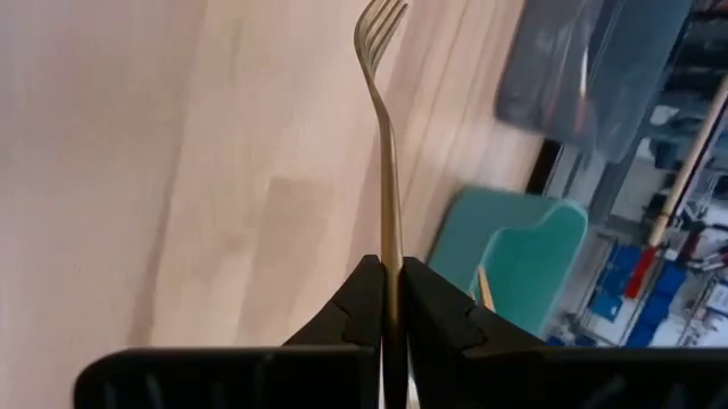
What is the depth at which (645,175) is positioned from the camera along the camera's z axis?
2.404m

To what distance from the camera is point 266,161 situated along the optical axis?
0.592ft

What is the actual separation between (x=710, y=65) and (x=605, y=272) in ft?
10.557

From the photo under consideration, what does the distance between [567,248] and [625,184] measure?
2.594 m

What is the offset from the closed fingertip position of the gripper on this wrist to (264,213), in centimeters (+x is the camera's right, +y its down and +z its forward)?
(-6.0, -1.5, 8.0)

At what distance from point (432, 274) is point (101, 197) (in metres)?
0.124

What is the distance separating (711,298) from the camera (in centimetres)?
386.5

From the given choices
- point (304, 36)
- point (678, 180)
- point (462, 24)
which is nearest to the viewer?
point (304, 36)

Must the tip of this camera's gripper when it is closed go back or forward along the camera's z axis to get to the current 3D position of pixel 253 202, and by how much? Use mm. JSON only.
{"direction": "forward", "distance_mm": 74}

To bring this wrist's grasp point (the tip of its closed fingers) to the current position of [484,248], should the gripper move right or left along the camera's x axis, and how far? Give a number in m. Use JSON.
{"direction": "right", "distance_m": 0.084}

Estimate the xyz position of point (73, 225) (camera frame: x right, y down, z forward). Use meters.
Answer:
(-0.104, 0.007, 0.133)

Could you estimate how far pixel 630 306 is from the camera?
4453mm

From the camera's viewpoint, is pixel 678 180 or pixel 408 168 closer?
pixel 408 168

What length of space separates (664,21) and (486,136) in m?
0.201

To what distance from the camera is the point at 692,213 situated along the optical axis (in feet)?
7.649

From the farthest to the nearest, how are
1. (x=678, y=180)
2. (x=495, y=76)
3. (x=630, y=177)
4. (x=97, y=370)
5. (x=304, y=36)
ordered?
(x=630, y=177), (x=678, y=180), (x=495, y=76), (x=304, y=36), (x=97, y=370)

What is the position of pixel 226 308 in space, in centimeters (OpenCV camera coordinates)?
(-7.0, 5.3, 19.2)

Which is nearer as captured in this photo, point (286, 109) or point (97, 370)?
point (97, 370)

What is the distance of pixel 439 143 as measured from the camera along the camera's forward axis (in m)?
0.279

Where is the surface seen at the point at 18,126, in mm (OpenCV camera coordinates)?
(-107, -25, 114)

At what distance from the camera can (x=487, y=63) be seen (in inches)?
11.27

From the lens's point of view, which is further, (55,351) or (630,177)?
(630,177)

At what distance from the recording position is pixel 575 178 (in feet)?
1.519

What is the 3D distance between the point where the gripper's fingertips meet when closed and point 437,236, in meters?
0.222

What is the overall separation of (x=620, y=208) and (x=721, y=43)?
1.002 meters

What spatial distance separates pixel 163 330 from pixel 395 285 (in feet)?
0.439

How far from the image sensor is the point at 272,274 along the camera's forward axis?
0.206 meters
